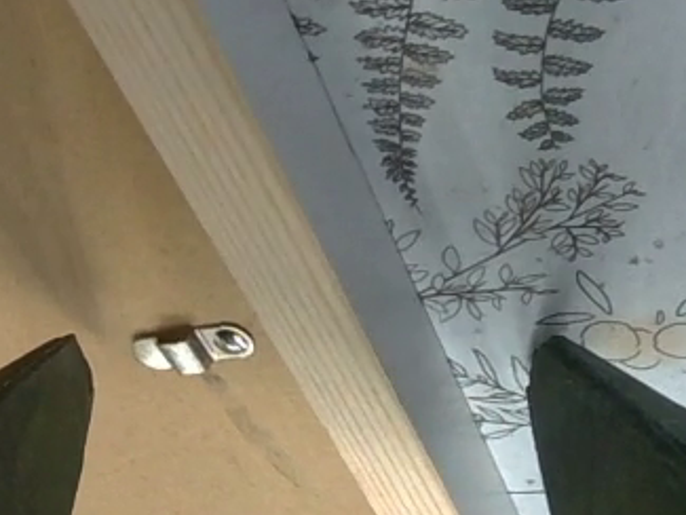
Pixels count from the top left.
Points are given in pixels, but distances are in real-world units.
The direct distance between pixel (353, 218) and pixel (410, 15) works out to 3.1 cm.
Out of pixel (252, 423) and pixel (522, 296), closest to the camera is pixel (522, 296).
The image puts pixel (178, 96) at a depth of 11.2 cm.
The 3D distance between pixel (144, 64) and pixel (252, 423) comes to 8.1 cm.
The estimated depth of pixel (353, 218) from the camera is 13.3 cm.
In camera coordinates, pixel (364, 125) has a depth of 13.0 cm.
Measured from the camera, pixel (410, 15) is 11.7 cm away.
